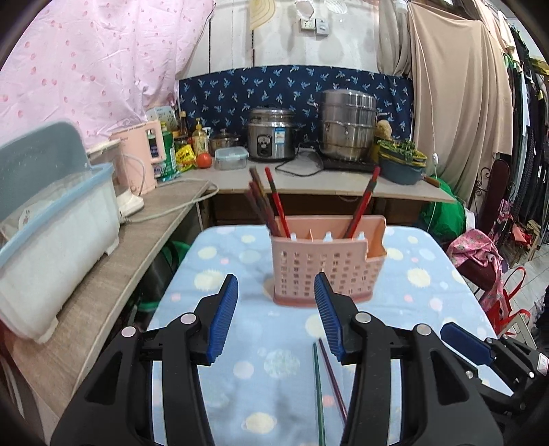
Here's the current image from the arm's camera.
[request] Depth to pixel 435,190, please.
[reply] 77.3 centimetres.
[request] Give me the range from the camera to pixel 423,156.
[reply] 74.9 centimetres.
[request] Report the depth value at pixel 134,167.
[reply] 56.9 centimetres.
[request] For pixel 342,271 and pixel 268,65, whose distance to the camera is larger?
[reply] Pixel 268,65.
[request] Guess how far pixel 358,114 is from the lens.
[reply] 75.5 centimetres.
[request] How far away does pixel 163,119 sit from the point where this was shot?
[reply] 94.9 centimetres.
[request] So how far is pixel 268,65 from pixel 163,119?
[reply] 65.9 centimetres.
[request] Kindly provide the distance between pixel 134,167 and pixel 358,114.
[reply] 88.0 centimetres.
